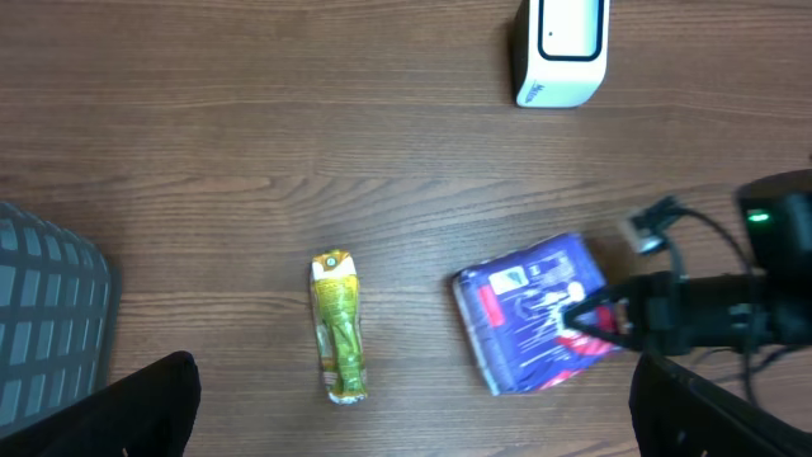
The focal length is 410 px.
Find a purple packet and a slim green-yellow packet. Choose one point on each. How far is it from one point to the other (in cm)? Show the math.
Purple packet: pixel (517, 291), depth ~ 38.9 cm
Slim green-yellow packet: pixel (334, 278), depth ~ 37.8 cm
Gap in the image plane ~ 17.1 cm
Depth gap = 38.9 - 37.8 = 1.1 cm
Distance = sqrt(gap in the image plane**2 + depth gap**2) = sqrt(17.1**2 + 1.1**2) = 17.1 cm
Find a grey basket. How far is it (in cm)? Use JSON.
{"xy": [60, 283], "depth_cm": 31.2}
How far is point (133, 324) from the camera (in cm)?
40.6
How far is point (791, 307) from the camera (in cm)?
29.2
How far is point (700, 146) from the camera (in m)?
0.51
